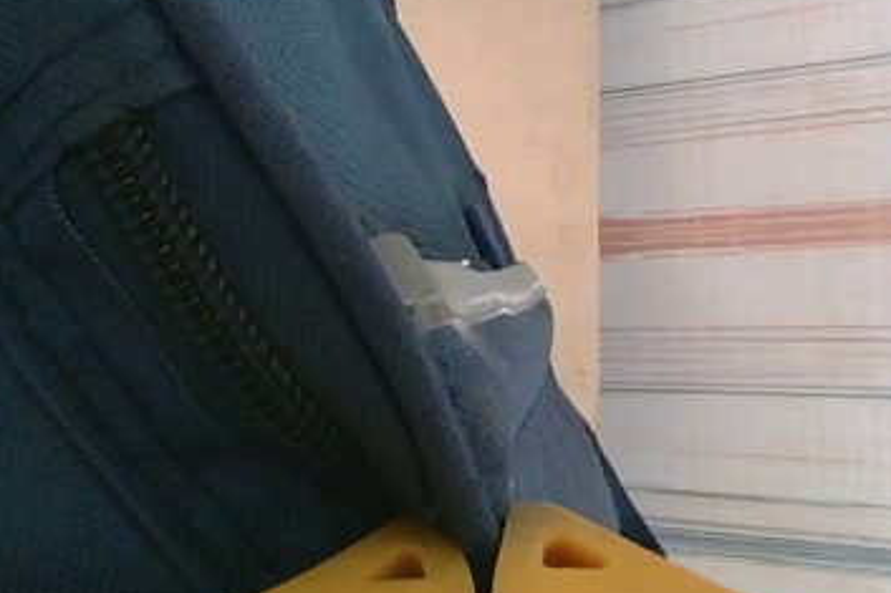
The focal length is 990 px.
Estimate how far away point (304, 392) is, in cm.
8.3
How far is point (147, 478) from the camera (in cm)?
8.9
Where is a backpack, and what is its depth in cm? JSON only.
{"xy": [104, 281], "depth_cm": 8.5}
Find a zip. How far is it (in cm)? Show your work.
Pixel: (137, 190)
Edge pixels: (99, 132), (324, 472)
Span in pixels = √((324 − 99)² + (472 − 132)²) = 408 px
True span ≈ 3.5 cm
Distance = focal length × true span ÷ span in pixels = 990 × 3.5 ÷ 408 = 8.5 cm
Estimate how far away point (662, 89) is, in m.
0.779
